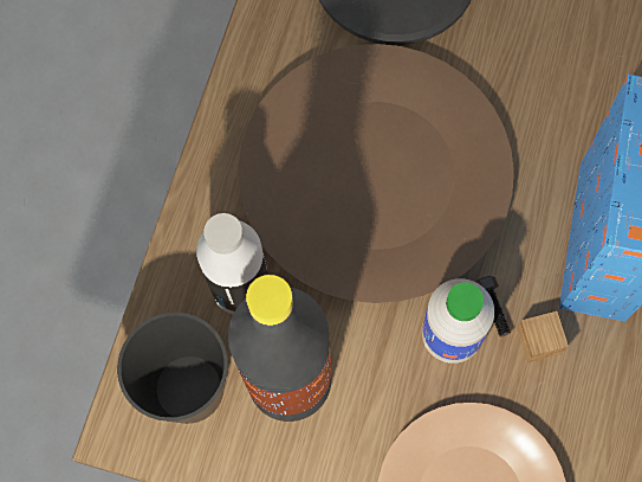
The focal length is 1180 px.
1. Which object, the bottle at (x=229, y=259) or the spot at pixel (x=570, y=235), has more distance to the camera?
spot at pixel (x=570, y=235)
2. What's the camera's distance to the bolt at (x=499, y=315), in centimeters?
106.6
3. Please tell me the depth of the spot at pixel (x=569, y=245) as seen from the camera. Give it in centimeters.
109.0
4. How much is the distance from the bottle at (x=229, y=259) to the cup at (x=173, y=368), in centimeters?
16.6
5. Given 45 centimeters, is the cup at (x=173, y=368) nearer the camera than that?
No
